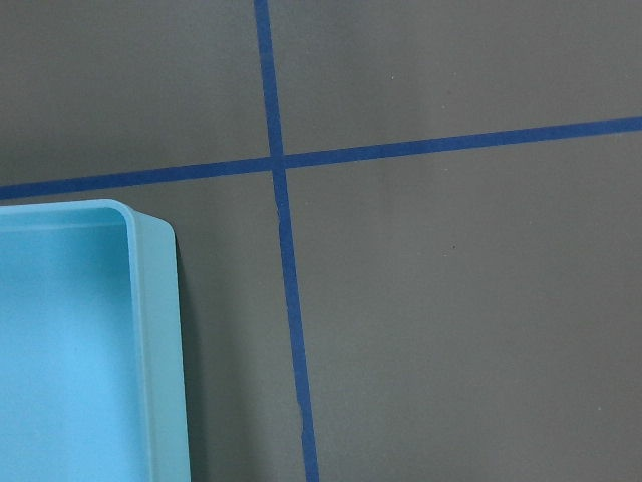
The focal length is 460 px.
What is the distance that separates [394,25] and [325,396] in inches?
11.28

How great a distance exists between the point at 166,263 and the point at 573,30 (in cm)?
34.7

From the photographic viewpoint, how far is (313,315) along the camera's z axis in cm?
35.4

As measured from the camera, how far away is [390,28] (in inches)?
13.71

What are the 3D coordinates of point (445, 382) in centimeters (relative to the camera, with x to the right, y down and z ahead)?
(9.7, 11.1, 35.8)

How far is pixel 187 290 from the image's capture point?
1.153 feet

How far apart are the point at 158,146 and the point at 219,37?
0.304 ft

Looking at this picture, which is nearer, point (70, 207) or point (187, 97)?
point (70, 207)

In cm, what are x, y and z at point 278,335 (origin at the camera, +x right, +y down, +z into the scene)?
(-3.3, 7.4, 35.4)

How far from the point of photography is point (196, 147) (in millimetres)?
348

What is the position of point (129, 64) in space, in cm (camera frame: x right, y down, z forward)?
(-14.3, -13.0, 34.5)

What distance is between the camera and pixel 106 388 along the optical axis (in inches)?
13.72

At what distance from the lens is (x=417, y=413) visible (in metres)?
0.36

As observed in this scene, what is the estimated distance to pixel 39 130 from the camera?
345 millimetres

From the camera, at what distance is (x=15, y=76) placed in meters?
0.34

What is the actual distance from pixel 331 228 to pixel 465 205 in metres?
0.10

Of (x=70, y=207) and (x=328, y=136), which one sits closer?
(x=70, y=207)

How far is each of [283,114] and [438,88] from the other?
119 millimetres

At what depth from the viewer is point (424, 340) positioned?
0.36 m

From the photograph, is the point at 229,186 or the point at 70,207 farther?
the point at 229,186

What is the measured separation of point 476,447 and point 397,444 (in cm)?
6.2
